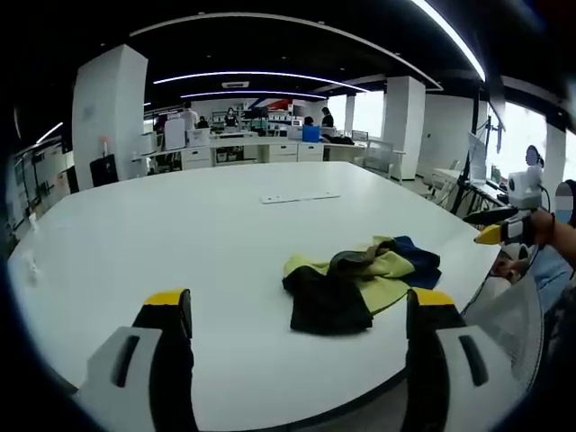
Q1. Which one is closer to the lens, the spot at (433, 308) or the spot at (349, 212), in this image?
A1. The spot at (433, 308), by the look of it.

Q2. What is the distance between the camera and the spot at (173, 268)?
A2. Somewhere near 317 mm.

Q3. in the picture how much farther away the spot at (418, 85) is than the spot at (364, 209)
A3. It's 2523 mm farther away.

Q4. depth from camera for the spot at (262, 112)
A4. It's roughly 5272 mm from the lens.

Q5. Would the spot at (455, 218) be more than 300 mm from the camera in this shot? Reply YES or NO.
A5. YES

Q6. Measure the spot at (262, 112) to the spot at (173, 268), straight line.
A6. 5978 mm or so.

